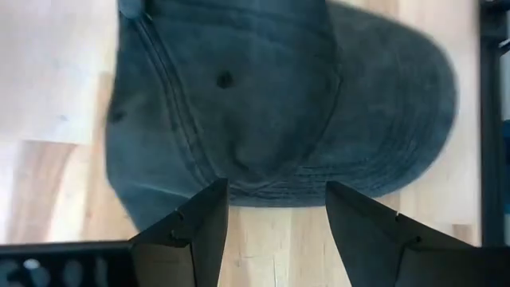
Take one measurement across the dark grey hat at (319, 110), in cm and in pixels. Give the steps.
Physical size ≈ 25.0 cm
Edges: (109, 110), (455, 110)
Size in pixels = 455 − 109 = 346 px
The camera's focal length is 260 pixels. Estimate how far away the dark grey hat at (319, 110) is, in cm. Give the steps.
Distance = focal length × physical size / size in pixels = 260 × 25.0 / 346 = 18.8 cm
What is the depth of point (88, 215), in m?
0.163
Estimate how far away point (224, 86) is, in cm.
17.5
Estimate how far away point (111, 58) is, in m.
0.173
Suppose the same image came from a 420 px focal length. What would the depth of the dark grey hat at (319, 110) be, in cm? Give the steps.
Distance = focal length × physical size / size in pixels = 420 × 25.0 / 346 = 30.3 cm
